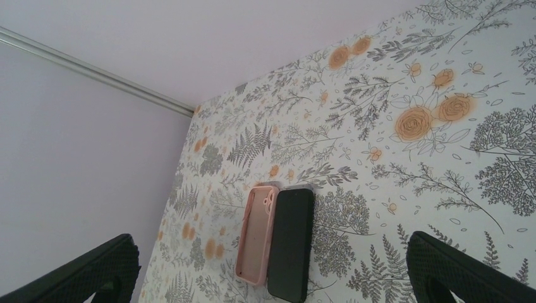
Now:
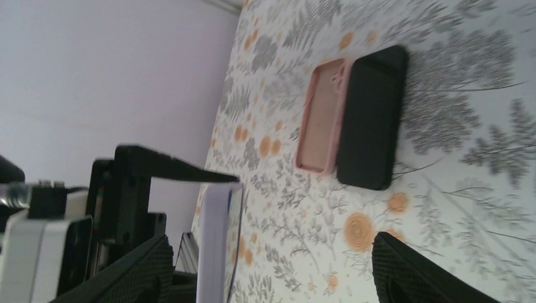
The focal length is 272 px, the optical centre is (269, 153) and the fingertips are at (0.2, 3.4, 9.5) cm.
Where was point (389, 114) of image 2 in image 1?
[303, 240]
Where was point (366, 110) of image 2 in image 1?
[288, 234]
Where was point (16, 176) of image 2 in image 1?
out of view
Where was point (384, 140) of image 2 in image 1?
[300, 262]
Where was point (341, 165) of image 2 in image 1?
[271, 278]
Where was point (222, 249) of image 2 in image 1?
out of view
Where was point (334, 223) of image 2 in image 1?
out of view
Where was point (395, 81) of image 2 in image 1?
[306, 214]
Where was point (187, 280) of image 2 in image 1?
out of view
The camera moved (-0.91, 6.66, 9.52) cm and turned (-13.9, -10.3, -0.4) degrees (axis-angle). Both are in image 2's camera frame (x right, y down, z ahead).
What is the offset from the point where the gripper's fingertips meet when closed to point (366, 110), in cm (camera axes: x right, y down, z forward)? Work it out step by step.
Match in image 1: (288, 234)
Lens distortion: small
With the camera's turn undone = (288, 234) rotated by (13.9, 10.3, 0.4) degrees = (336, 167)
Shift in y = 167 - 110 = 57 px
Pixels from centre = 167 - 153 = 14 px
Depth = (focal length * move down - pixels from centre * move ahead) / shift = (272 * 6.66 - 14 * 9.52) / 57 = (1811.52 - 133.28) / 57 = 1678.24 / 57 = 29.4 cm
Right of the camera ~ 10.6 cm
Down from the camera ~ -4.8 cm
From the fingertips = (right, down, depth) - fingertips = (10.6, -4.8, 29.4) - (0.2, 3.4, 9.5) = (10.4, -8.2, 19.9) cm
Between the fingers? no
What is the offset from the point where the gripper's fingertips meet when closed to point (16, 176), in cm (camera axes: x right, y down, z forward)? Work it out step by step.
Match in image 1: out of view, so can't triangulate
Depth by eye ~ 19.3 cm
Right of the camera ~ -18.1 cm
Down from the camera ~ 1.6 cm
From the fingertips = (right, down, depth) - fingertips = (-18.1, 1.6, 19.3) - (0.2, 3.4, 9.5) = (-18.3, -1.8, 9.8) cm
Between the fingers? no
